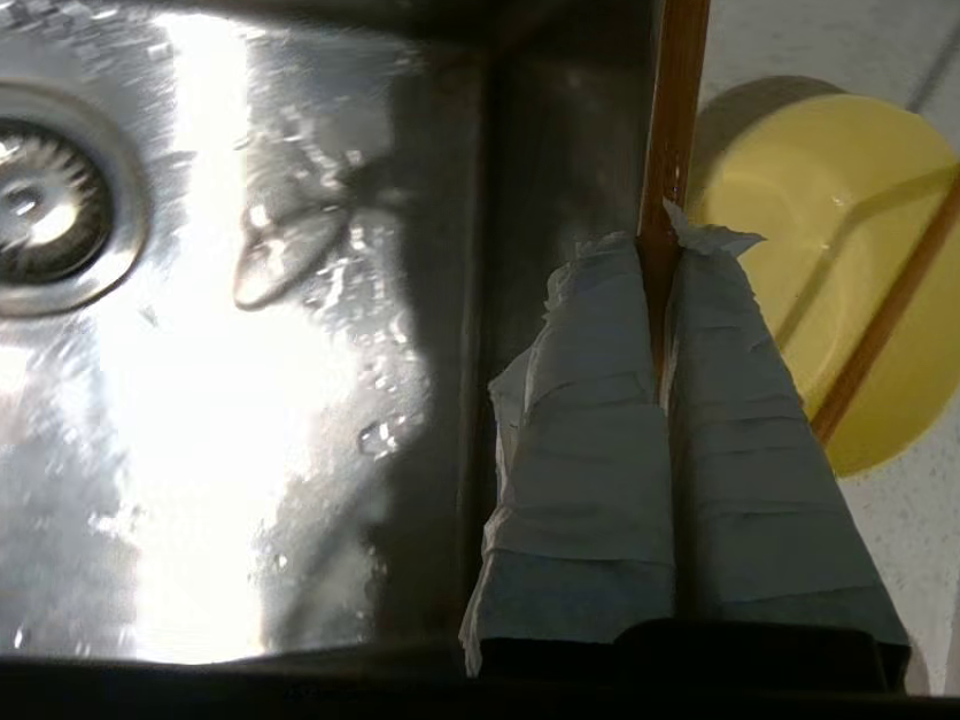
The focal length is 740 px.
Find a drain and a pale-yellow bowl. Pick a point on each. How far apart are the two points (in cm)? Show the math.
Drain: at (13, 218), depth ≈ 37.4 cm
Pale-yellow bowl: at (830, 178), depth ≈ 26.2 cm
Difference in the image plane ≈ 37.7 cm
Depth difference = 37.4 - 26.2 = 11.2 cm
Total distance = √(difference in the image plane² + depth difference²) = √(37.7² + 11.2²) = 39.3 cm
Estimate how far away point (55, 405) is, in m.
0.391
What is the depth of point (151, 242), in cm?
39.7
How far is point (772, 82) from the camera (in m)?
0.268
